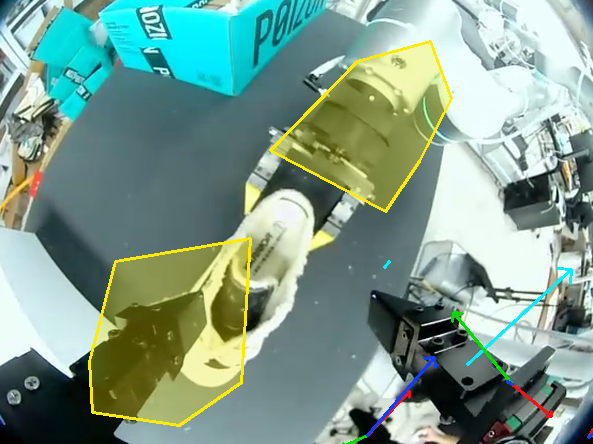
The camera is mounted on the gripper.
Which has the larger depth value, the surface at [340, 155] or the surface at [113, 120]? The surface at [113, 120]
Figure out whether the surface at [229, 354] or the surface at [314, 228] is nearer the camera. The surface at [229, 354]
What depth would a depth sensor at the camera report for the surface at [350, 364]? 28.2 cm
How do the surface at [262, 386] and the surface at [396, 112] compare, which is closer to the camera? The surface at [396, 112]
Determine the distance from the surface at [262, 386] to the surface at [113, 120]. 48.0 cm
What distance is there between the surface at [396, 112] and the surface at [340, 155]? 8.0 cm
